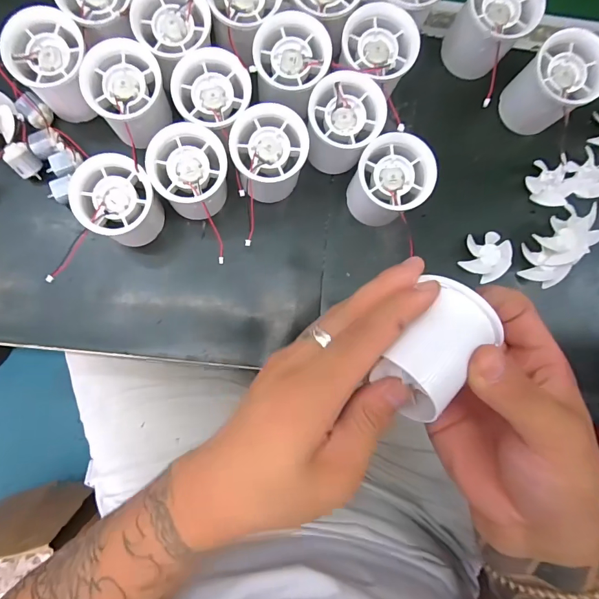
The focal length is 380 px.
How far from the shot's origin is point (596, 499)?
0.188 meters

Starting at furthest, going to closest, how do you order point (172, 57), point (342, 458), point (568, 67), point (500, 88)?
point (500, 88) → point (568, 67) → point (172, 57) → point (342, 458)

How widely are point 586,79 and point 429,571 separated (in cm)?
41.8

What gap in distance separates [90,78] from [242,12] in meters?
0.121

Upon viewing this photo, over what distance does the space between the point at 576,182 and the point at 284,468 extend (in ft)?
1.152

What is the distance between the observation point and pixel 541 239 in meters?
0.336

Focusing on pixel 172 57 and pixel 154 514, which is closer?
pixel 154 514

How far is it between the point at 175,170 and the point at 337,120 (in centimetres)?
12.7

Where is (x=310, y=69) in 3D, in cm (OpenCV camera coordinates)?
(0.7, -17.0, 29.4)

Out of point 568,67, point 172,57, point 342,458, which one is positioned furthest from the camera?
point 568,67

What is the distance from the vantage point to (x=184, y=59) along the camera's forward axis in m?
0.277

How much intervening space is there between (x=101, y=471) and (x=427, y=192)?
448 millimetres

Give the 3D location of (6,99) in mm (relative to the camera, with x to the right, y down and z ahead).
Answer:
(-232, -157, 290)

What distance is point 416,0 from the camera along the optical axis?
0.303 meters

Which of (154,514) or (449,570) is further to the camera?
(449,570)

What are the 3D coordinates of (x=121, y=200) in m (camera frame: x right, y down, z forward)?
(-0.132, -0.072, 0.272)

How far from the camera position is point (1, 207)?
301mm

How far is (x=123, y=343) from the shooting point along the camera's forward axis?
0.990 ft

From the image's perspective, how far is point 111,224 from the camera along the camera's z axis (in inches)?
10.83

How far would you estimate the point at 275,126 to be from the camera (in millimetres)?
286

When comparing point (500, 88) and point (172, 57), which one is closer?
point (172, 57)

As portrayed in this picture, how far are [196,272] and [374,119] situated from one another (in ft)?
0.595

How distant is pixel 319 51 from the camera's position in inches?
11.50
